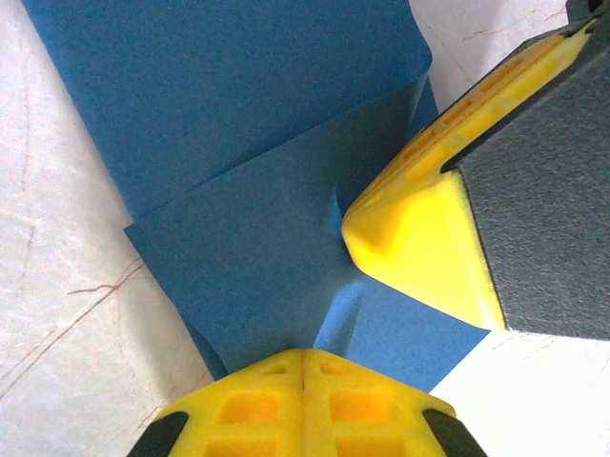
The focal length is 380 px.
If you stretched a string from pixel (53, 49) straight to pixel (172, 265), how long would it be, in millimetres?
45 mm.
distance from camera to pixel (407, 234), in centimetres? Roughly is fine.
8 cm.
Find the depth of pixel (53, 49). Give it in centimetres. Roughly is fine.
7 cm.
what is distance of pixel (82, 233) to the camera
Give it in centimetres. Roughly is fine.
7 cm.
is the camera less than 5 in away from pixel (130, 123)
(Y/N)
Y.
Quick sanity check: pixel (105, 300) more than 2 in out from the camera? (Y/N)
Y.
